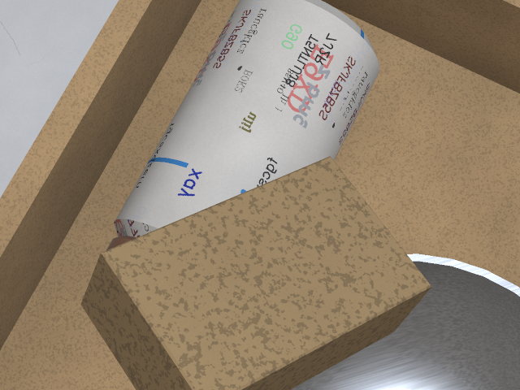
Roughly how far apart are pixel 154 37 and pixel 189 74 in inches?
1.63

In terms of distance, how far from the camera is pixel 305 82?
1.549ft

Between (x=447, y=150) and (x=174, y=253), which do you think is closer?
(x=174, y=253)

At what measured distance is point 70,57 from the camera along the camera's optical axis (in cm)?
54.8

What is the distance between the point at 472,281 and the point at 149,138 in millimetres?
161

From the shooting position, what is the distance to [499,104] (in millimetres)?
544

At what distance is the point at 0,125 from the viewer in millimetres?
537

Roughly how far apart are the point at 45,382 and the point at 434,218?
0.611ft

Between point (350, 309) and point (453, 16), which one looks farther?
point (453, 16)

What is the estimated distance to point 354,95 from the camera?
1.605 ft

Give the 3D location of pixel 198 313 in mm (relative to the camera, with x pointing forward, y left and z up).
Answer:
(388, 20, -39)

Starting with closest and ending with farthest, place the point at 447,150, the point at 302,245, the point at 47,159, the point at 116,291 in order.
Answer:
the point at 116,291, the point at 302,245, the point at 47,159, the point at 447,150

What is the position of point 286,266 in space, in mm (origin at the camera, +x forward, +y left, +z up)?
(411, -9, -25)

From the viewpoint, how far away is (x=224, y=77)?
47.5 centimetres

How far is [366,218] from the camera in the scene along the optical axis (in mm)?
435

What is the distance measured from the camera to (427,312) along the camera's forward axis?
1.623ft

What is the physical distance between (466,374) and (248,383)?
0.497 ft

